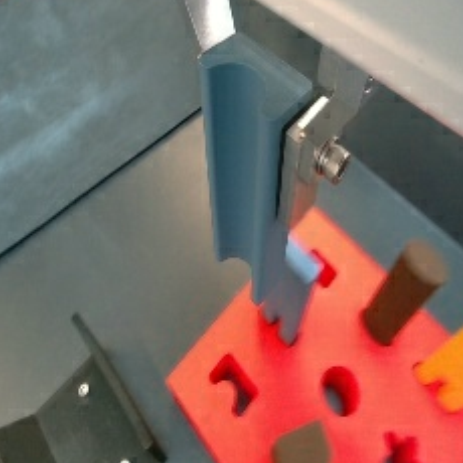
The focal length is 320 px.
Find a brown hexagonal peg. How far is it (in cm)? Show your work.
Position in the image: (302, 455)
Endpoints: (272, 454), (329, 454)
Apparent size = 329 - 272 = 57 px
True size ~ 4.1 cm
Depth = focal length * true size / apparent size = 320 * 4.1 / 57 = 23.0 cm
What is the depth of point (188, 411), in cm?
28.5
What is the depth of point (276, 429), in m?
0.28
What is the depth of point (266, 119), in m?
0.10
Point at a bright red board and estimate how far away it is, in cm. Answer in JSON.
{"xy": [284, 385], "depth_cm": 29.8}
